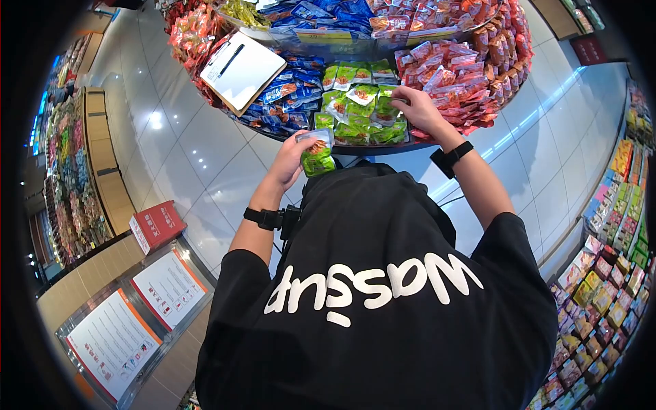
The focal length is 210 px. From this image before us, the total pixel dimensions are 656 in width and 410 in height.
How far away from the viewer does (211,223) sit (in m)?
1.538

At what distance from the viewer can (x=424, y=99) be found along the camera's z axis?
0.376 metres

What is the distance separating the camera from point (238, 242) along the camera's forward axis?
351 millimetres

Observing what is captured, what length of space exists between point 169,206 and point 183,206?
6.36 inches

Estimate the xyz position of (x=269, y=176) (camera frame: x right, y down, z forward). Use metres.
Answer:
(-0.132, -0.049, 0.367)

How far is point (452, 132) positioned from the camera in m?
0.358

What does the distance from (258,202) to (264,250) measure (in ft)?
0.300

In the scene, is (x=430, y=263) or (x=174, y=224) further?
(x=174, y=224)

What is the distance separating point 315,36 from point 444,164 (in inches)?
17.52

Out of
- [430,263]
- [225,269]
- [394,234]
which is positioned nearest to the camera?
[430,263]

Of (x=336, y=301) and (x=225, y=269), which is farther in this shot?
(x=225, y=269)

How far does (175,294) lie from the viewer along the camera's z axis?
1.183 metres

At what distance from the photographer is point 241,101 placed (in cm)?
53.5

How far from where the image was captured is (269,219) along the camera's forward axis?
37.9cm

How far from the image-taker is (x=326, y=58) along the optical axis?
1.826 ft

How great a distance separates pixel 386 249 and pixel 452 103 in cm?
48.5

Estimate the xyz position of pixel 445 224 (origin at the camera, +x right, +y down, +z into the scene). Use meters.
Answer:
(0.225, 0.044, 0.417)

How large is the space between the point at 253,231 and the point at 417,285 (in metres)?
0.291

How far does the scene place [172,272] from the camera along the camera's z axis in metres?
1.307

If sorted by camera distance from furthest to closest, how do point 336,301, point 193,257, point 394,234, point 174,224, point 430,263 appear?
point 193,257 > point 174,224 > point 394,234 > point 430,263 > point 336,301

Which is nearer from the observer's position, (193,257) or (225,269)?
(225,269)

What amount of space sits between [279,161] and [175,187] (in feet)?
6.209

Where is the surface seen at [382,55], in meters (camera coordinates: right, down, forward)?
(0.123, -0.449, 0.514)
